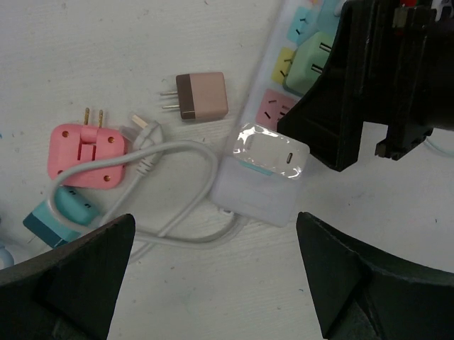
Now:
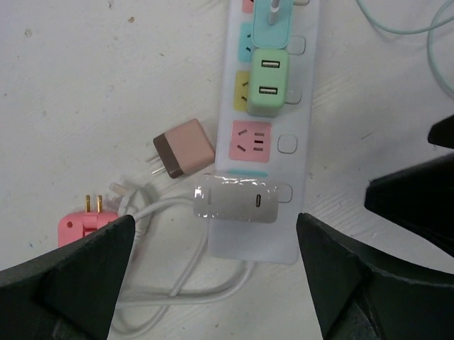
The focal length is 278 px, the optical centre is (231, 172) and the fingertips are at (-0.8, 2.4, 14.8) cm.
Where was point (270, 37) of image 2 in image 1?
[331, 26]
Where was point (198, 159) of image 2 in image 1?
[213, 111]
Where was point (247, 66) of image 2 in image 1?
[293, 45]
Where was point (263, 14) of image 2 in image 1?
[331, 5]
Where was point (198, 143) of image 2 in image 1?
[217, 96]
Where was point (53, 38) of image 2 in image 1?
out of view
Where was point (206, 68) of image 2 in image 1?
[242, 33]
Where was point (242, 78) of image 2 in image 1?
[286, 55]
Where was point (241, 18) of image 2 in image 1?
[299, 2]
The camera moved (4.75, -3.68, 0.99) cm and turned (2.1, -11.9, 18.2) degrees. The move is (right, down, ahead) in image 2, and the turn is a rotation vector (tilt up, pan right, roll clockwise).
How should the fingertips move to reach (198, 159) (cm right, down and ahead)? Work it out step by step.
Same point in image 1: (213, 111)
Lens distortion: small
Corrected for the turn = (213, 111) rotated by (-2.1, 11.9, -18.2) degrees = (253, 121)
Parallax in x = 253 − 198 = 55 px
Pixels from centre = 253 − 231 = 22 px
Depth = (focal length × move right − pixels from centre × move ahead) / parallax = (278 × 4.75 − 22 × 0.99) / 55 = (1320.5 − 21.78) / 55 = 1298.72 / 55 = 23.6 cm
Right of the camera = (x − centre x) × depth / focal length = (198 − 231) × 23.6 / 278 = -2.8 cm
Down from the camera = (y − centre y) × depth / focal length = (159 − 172) × 23.6 / 278 = -1.1 cm
Offset = (right, down, depth) − fingertips = (-2.8, -1.1, 23.6) − (-0.8, 2.4, 14.8) = (-2.0, -3.5, 8.8) cm
Between the fingers? no
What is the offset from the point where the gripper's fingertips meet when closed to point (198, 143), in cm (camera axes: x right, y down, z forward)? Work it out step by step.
Same point in image 1: (217, 96)
Lens distortion: small
Corrected for the turn = (217, 96) rotated by (-2.1, 11.9, -18.2) degrees = (253, 106)
Parallax in x = 253 − 198 = 55 px
Pixels from centre = 253 − 231 = 22 px
Depth = (focal length × move right − pixels from centre × move ahead) / parallax = (278 × 4.75 − 22 × 0.99) / 55 = (1320.5 − 21.78) / 55 = 1298.72 / 55 = 23.6 cm
Right of the camera = (x − centre x) × depth / focal length = (198 − 231) × 23.6 / 278 = -2.8 cm
Down from the camera = (y − centre y) × depth / focal length = (143 − 172) × 23.6 / 278 = -2.5 cm
Offset = (right, down, depth) − fingertips = (-2.8, -2.5, 23.6) − (-0.8, 2.4, 14.8) = (-2.0, -4.9, 8.8) cm
Between the fingers? no
